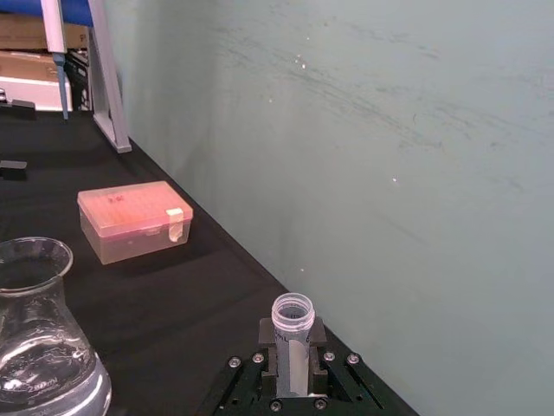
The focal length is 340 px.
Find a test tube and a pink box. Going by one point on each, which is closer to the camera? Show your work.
Test tube: at (293, 312), depth ~ 15.1 cm
Pink box: at (133, 220), depth ~ 39.6 cm
Comparison: 15.1 < 39.6
Closer to the camera: test tube
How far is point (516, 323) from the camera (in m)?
0.577
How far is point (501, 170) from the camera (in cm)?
54.3
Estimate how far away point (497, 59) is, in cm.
51.7
